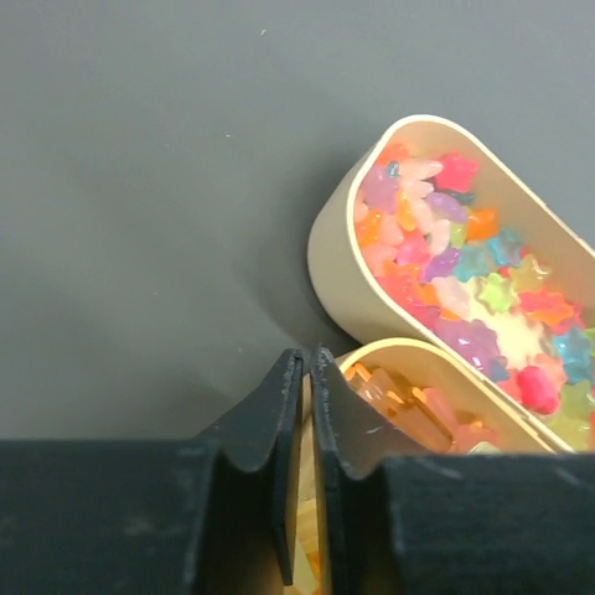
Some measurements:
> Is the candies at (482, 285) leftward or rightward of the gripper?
Right for the candies at (482, 285).
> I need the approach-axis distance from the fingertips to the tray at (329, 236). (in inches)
About 2.2 inches, forward only.
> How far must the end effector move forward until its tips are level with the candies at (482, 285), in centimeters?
7.7 centimeters along the approach axis.
